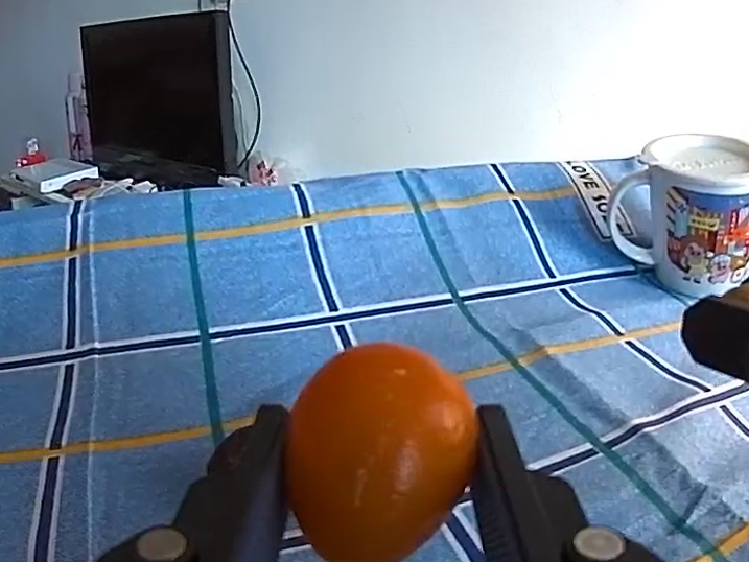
Suppose the wrist-camera picture is spun 180 degrees. Of the orange at column 383, row 426 or the printed mug, which ends up closer to the image's top? Answer: the orange
Would the printed mug mostly fit inside a crop of the image's left half? Answer: no
A bar sliding in from the left side of the image would reach which one last, the printed mug or the orange at column 383, row 426? Answer: the printed mug
Suppose the orange at column 383, row 426 and the printed mug were aligned directly in front of the lens, one behind the other. Which would be hidden, the printed mug or the orange at column 383, row 426? Answer: the printed mug
Pulled directly away from the camera, would the orange at column 383, row 426 lead the way ahead of the printed mug? Answer: no
